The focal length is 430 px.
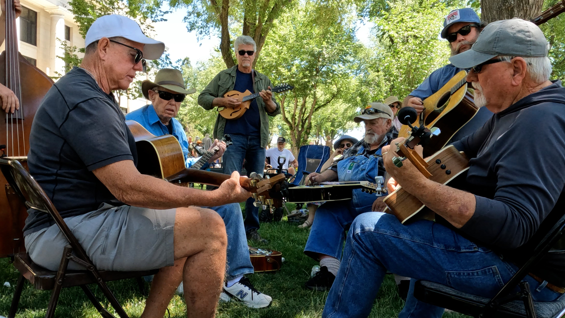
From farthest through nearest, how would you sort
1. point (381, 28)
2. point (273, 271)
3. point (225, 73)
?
point (381, 28) → point (225, 73) → point (273, 271)

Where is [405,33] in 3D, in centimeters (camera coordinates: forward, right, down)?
(1973, 550, -562)

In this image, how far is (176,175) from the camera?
314 cm

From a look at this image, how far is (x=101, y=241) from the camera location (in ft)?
6.74

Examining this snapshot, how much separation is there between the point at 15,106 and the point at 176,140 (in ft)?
3.78

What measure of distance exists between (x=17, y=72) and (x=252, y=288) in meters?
2.42

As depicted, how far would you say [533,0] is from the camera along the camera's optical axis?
4553mm

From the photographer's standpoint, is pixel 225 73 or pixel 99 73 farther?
pixel 225 73

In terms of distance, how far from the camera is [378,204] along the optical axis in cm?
358

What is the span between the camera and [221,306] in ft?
10.8

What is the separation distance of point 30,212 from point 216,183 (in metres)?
1.15

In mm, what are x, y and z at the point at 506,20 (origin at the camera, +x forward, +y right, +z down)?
(2070, 1046, -645)

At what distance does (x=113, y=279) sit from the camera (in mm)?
2077

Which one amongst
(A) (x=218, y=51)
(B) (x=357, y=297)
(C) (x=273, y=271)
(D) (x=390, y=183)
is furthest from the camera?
(A) (x=218, y=51)

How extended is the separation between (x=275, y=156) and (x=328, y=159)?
21.6ft

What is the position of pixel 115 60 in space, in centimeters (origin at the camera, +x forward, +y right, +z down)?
(235, -91, -54)

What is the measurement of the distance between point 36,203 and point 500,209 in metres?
2.04

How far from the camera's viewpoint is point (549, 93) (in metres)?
1.91

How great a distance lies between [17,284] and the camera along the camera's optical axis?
240 centimetres

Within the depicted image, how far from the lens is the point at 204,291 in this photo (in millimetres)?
2225

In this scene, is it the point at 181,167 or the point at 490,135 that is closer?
the point at 490,135

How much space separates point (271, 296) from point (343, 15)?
11072 millimetres

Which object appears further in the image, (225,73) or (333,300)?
(225,73)
